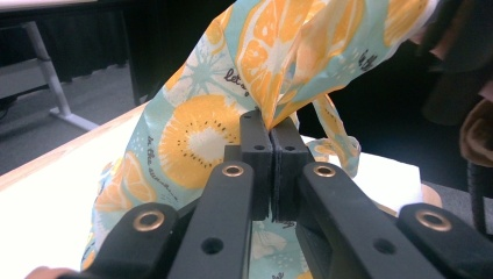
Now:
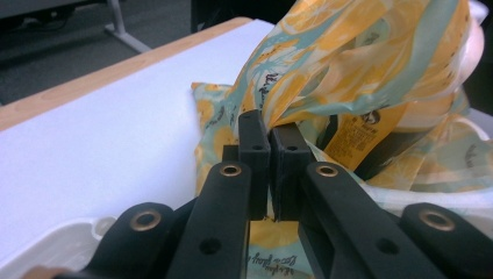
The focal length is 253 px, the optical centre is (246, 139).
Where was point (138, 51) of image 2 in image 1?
[86, 130]
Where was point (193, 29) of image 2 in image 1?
[136, 102]
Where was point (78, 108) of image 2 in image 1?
out of view
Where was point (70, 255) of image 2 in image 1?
out of view
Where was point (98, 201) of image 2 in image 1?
out of view
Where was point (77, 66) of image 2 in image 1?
[19, 154]
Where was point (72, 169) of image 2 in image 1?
out of view
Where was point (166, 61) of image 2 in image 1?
[83, 149]
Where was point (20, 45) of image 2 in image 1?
out of view
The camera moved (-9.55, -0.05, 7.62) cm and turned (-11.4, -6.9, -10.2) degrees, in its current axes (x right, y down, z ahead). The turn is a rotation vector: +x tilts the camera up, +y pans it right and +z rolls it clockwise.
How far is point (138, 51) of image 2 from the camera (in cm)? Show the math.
In image 1: (86, 130)
Lens distortion: small
With the camera's turn undone = (86, 130) rotated by (11.4, 6.9, 10.2) degrees = (129, 56)
Parallax in x = 129 - 138 = -9 px, too small to triangulate
Depth ~ 146.8 cm
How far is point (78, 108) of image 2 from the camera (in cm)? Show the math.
In image 1: out of view, so can't triangulate
Depth ~ 26.9 cm
